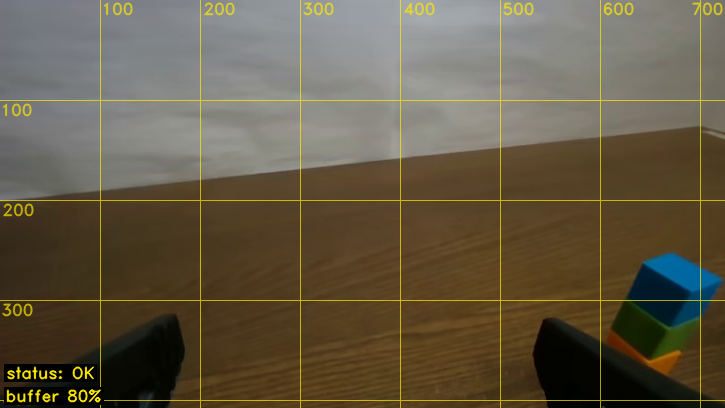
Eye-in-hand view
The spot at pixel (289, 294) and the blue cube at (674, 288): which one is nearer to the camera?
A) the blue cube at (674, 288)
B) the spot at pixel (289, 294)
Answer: A) the blue cube at (674, 288)
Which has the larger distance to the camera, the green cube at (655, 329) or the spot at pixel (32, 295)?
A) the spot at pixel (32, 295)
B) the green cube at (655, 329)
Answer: A) the spot at pixel (32, 295)
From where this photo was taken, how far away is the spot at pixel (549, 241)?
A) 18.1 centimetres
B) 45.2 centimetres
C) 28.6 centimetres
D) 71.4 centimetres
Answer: B) 45.2 centimetres
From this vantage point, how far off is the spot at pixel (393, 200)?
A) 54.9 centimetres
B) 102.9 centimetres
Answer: A) 54.9 centimetres
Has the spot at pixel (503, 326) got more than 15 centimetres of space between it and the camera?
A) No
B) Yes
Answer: B) Yes
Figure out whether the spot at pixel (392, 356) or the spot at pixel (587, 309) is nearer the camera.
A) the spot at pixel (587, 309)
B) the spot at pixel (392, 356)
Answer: B) the spot at pixel (392, 356)
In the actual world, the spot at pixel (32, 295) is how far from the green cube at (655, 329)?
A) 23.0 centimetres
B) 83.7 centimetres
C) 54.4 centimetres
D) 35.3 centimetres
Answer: C) 54.4 centimetres
